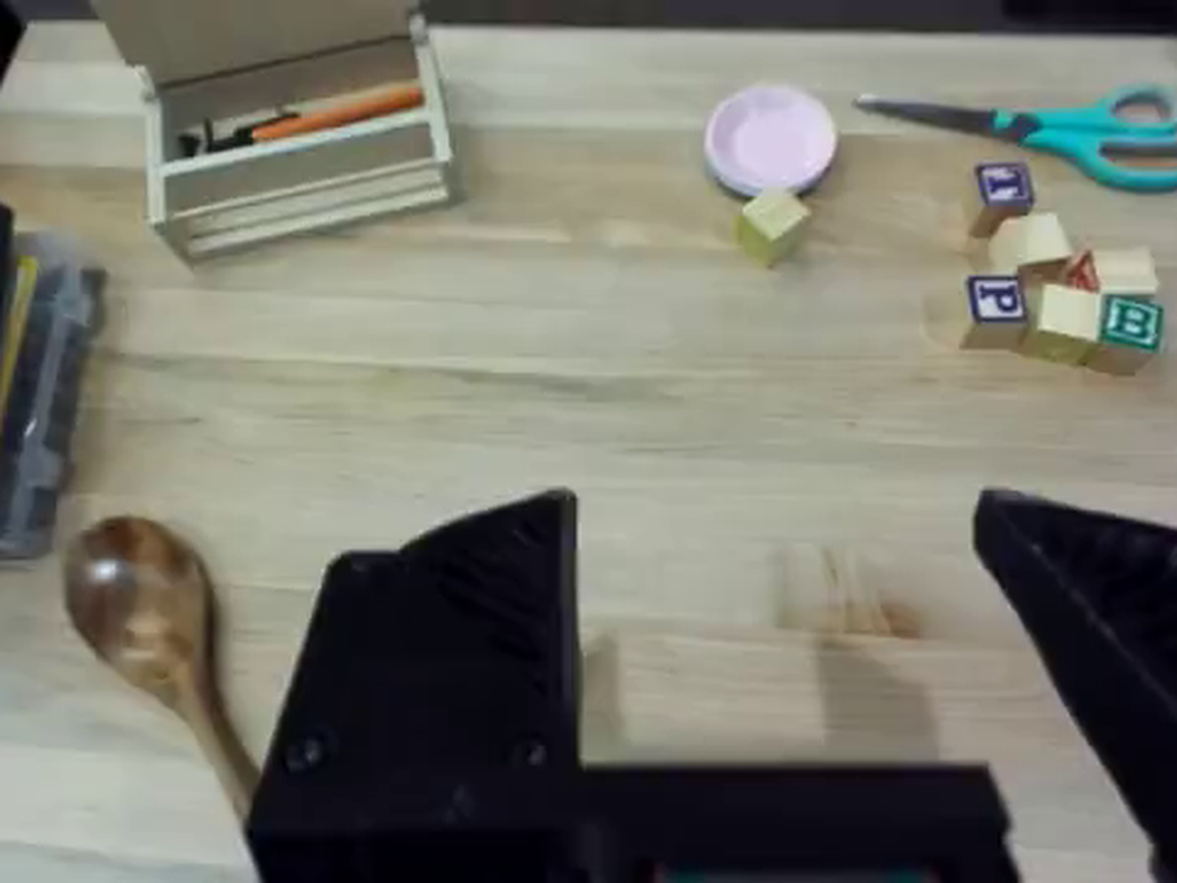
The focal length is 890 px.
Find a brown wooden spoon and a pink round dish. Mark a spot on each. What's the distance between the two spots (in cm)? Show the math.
Brown wooden spoon: pixel (136, 584), depth ≈ 45.9 cm
Pink round dish: pixel (768, 131), depth ≈ 57.1 cm
Gap in the image plane ≈ 44.3 cm
Depth gap = 57.1 - 45.9 = 11.2 cm
Distance = √(gap in the image plane² + depth gap²) = √(44.3² + 11.2²) = 45.7 cm
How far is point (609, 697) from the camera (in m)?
0.444
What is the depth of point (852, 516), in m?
0.472
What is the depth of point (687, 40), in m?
0.620
